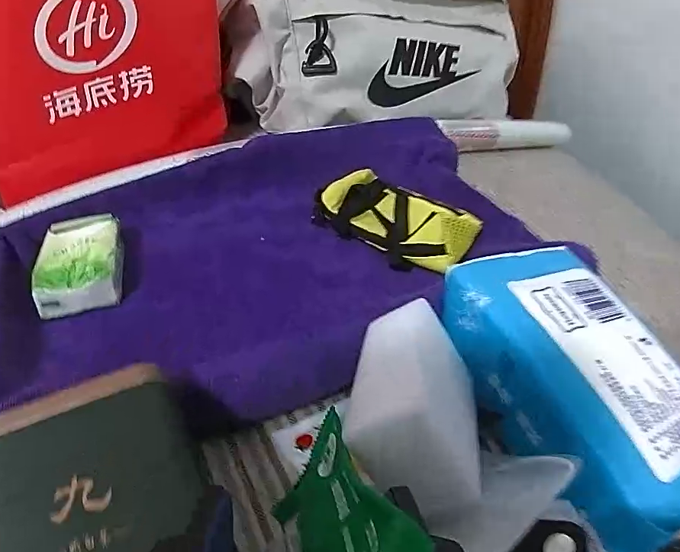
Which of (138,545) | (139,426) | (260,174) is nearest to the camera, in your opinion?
(138,545)

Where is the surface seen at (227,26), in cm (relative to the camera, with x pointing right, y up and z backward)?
(-11.0, 27.2, -43.9)

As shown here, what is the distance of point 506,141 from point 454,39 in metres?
0.129

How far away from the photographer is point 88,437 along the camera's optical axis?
130mm

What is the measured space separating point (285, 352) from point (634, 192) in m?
0.627

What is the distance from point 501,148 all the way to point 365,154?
0.697ft

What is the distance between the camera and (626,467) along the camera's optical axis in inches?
5.40

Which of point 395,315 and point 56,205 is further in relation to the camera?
point 56,205

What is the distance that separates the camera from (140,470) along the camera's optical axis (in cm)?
12.3

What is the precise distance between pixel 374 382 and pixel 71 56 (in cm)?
35.6

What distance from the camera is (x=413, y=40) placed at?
0.435 m

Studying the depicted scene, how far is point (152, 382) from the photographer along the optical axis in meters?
0.152

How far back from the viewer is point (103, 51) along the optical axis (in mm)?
325

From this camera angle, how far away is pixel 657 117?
0.517 m

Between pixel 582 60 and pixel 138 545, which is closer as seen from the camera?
pixel 138 545

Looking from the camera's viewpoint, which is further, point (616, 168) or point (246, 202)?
point (616, 168)

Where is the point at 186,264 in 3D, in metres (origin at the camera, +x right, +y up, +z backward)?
(-0.099, 0.010, -0.295)

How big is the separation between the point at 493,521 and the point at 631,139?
2.113 feet

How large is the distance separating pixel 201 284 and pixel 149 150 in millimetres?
193

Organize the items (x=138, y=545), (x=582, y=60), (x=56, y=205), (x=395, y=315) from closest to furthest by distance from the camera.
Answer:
(x=138, y=545) → (x=395, y=315) → (x=56, y=205) → (x=582, y=60)

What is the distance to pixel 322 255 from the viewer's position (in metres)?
0.308

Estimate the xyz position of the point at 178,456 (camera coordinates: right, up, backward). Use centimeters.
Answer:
(-5.0, -5.4, -13.0)

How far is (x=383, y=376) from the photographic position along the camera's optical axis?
159 millimetres
